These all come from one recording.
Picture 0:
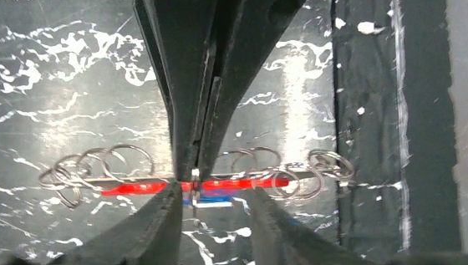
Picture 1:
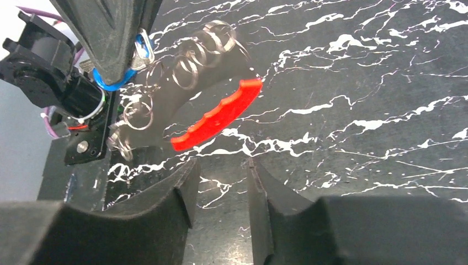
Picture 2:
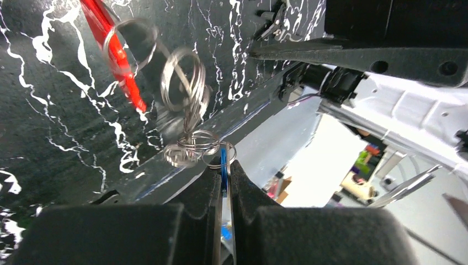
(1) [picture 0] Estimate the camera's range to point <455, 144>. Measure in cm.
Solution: 37.2 centimetres
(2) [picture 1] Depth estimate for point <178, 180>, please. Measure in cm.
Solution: 10.2 centimetres
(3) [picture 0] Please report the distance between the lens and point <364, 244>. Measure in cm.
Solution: 35.6 centimetres
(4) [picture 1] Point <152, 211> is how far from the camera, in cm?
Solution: 6.7 centimetres
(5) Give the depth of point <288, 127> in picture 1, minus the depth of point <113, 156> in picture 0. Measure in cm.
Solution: -7.3 centimetres
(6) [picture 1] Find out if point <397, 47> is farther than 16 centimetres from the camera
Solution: Yes
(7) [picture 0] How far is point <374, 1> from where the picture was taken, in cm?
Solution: 39.7 centimetres
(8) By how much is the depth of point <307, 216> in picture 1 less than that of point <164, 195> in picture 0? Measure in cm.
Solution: 8.4 centimetres
